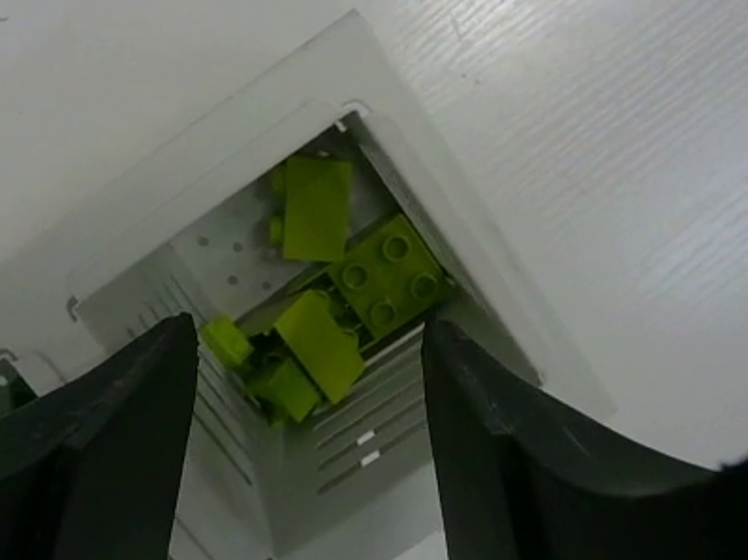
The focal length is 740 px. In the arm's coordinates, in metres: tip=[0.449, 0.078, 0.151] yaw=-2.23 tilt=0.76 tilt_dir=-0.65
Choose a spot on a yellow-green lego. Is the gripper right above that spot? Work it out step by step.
Yellow-green lego: pixel (309, 232)
Spot straight below the gripper: (321, 271)
Error right in the image ≈ -0.004 m
Error up in the image ≈ 0.013 m
Image right, in the arm's axes = (cos(yaw), sin(yaw)) = (cos(-2.23), sin(-2.23)) = (-0.612, -0.790)
Image up, in the arm's axes = (-sin(yaw), cos(yaw)) = (0.790, -0.612)
Move = error right × image right + error up × image up = -0.004 × (-0.612, -0.790) + 0.013 × (0.790, -0.612) = (0.013, -0.005) m
New position = tip + move = (0.449, 0.078) + (0.013, -0.005) = (0.462, 0.073) m
Distance to move = √(0.013² + (-0.005)²) = 0.014 m
Lined up (within 0.02 m)? 0.014 < 0.02, so yes
